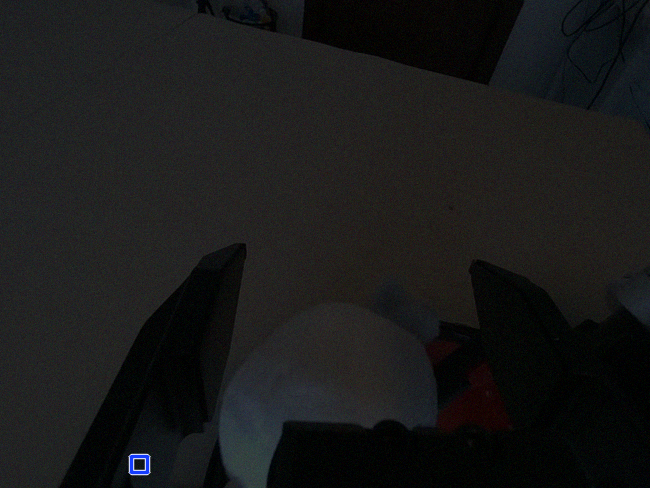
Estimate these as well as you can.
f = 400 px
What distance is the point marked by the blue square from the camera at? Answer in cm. 6.6 cm.
